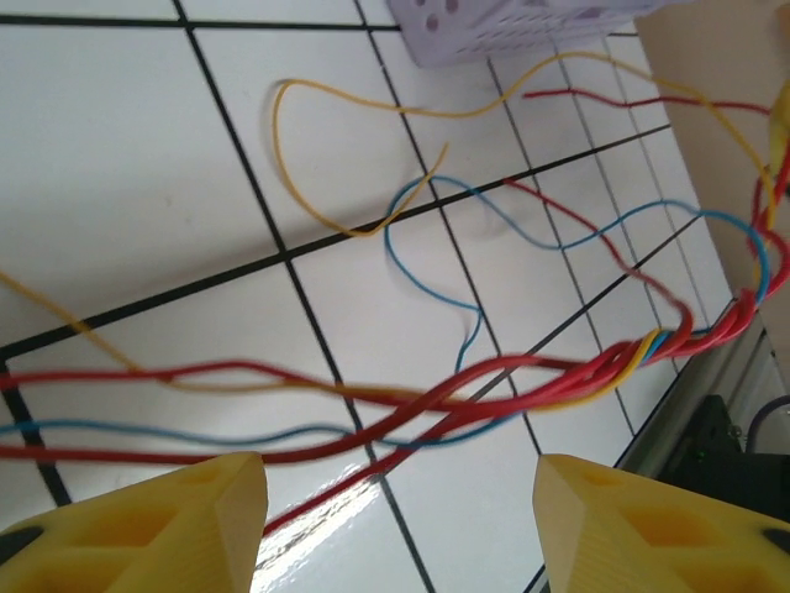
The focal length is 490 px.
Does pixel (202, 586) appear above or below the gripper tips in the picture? below
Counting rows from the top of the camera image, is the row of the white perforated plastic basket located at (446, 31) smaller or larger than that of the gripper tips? smaller
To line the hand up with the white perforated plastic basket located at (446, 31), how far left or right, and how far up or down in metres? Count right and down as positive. +0.025, -0.085
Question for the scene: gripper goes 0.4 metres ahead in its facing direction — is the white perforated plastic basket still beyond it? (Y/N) N
